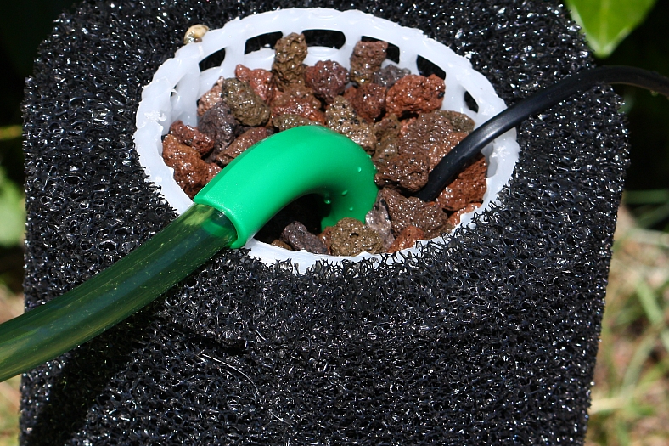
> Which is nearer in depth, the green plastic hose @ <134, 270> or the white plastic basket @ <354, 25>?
green plastic hose
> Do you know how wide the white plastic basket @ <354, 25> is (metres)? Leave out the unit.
0.098
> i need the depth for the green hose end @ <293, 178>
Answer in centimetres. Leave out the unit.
33.8
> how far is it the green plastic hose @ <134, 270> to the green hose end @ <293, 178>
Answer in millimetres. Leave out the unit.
48
